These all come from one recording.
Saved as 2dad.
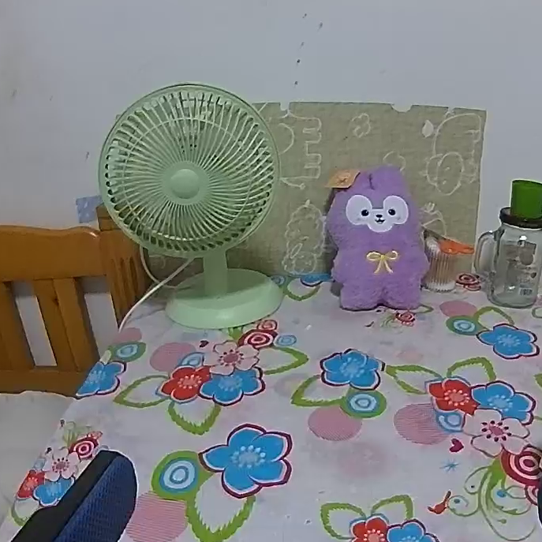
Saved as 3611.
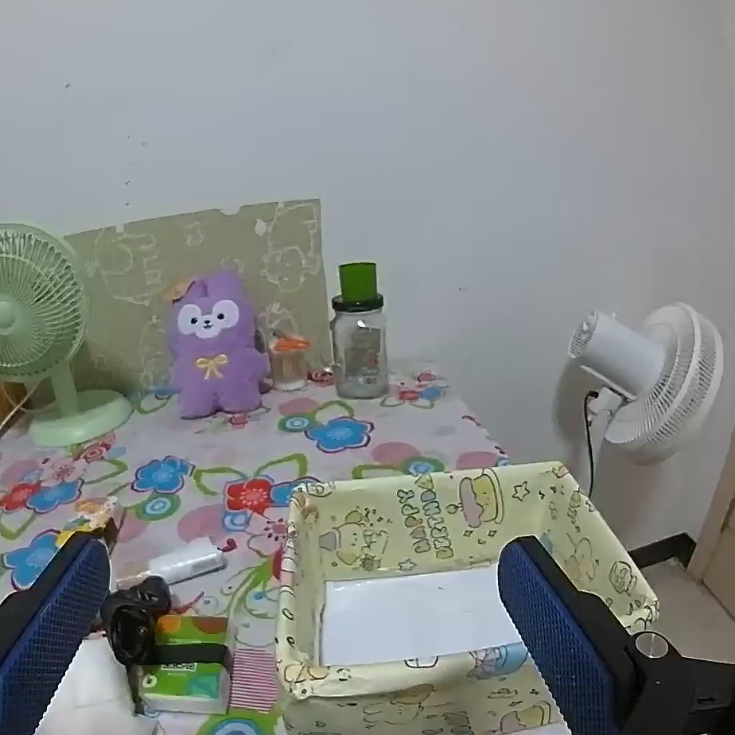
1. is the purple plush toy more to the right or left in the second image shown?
left
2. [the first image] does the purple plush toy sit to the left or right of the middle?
right
